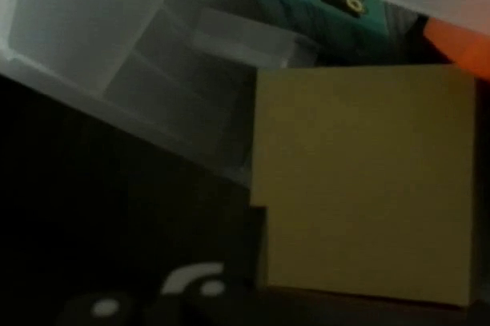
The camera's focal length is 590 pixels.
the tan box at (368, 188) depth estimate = 246 mm
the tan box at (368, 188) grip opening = 97 mm
